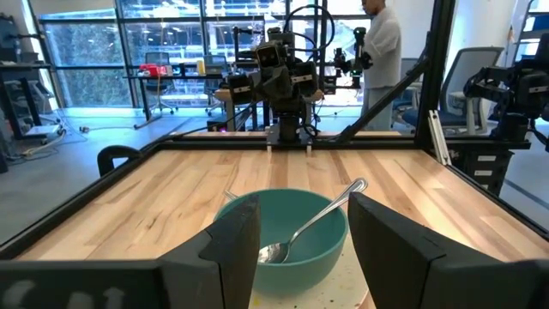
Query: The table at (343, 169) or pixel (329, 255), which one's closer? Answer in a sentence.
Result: Checking pixel (329, 255) against the table at (343, 169), the one with less depth is pixel (329, 255).
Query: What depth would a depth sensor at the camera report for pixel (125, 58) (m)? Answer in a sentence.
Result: The image puts pixel (125, 58) at a depth of 4.31 m.
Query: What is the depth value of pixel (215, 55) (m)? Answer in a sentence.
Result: Judging by eye, pixel (215, 55) is 4.27 m from the camera.
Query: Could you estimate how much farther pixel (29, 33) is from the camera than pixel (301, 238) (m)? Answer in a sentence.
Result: The extra depth of pixel (29, 33) over pixel (301, 238) is 3.47 m.
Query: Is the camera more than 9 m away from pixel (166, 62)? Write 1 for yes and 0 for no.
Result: 0
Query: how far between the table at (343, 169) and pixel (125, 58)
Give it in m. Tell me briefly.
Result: Straight-line distance, the table at (343, 169) to pixel (125, 58): 4.72 m.
